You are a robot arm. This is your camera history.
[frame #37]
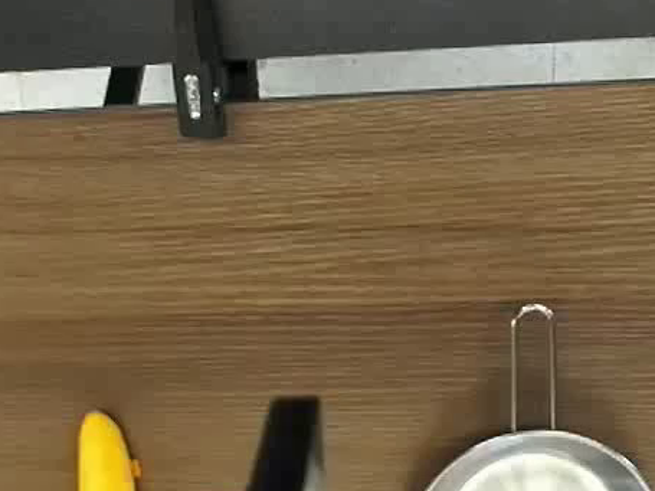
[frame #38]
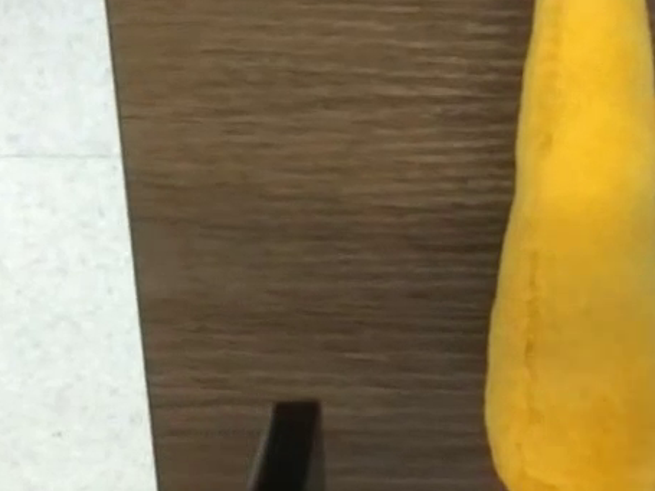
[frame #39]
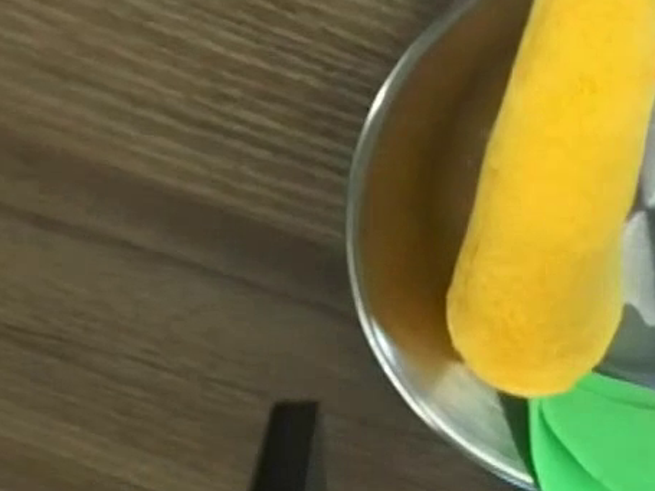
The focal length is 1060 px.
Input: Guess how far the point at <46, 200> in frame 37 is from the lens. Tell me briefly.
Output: Looks like 54.4 cm.
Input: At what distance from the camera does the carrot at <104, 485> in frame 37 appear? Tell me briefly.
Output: 54.3 cm.
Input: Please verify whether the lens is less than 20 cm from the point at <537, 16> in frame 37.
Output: no
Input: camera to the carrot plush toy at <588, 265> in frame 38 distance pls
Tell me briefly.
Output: Depth: 17.9 cm.
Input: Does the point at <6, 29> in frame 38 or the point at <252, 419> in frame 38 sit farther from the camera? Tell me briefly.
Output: The point at <6, 29> in frame 38.
